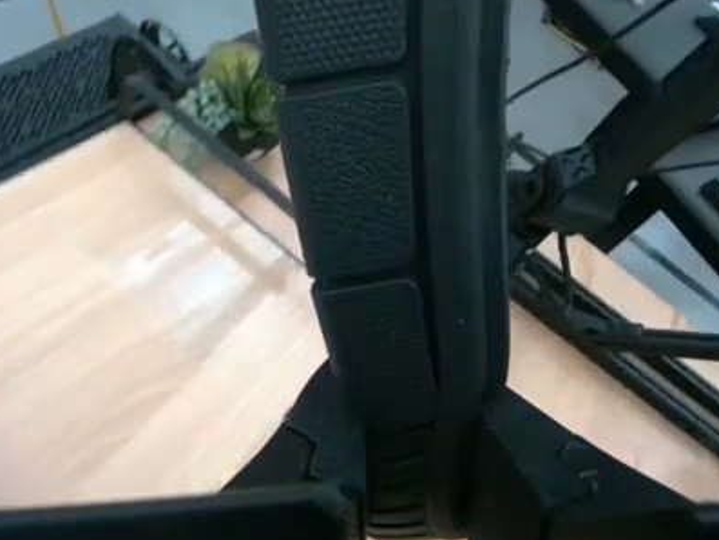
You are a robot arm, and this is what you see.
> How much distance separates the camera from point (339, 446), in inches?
2.8in
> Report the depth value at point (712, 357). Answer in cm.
58.0cm
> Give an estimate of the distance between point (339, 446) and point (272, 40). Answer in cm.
4.6cm
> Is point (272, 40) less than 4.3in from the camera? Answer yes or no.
yes
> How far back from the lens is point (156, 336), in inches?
12.1in
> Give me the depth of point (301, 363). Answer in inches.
13.1in
